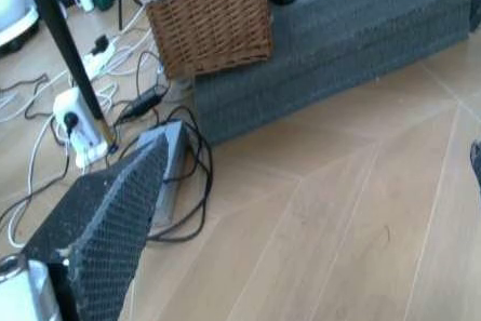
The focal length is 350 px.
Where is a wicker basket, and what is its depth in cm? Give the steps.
Pixel: (211, 23)
Opposite edges: (155, 37), (269, 12)
Apparent span = sqrt((269 - 155)**2 + (37 - 12)**2) = 117 px
True span ~ 28.7 cm
Depth = focal length * true span / apparent span = 350 * 28.7 / 117 = 85.9 cm
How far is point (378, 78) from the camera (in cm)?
95.4
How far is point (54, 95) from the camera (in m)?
1.451
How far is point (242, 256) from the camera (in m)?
0.705
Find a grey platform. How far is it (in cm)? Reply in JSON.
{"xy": [357, 25], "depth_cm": 93.4}
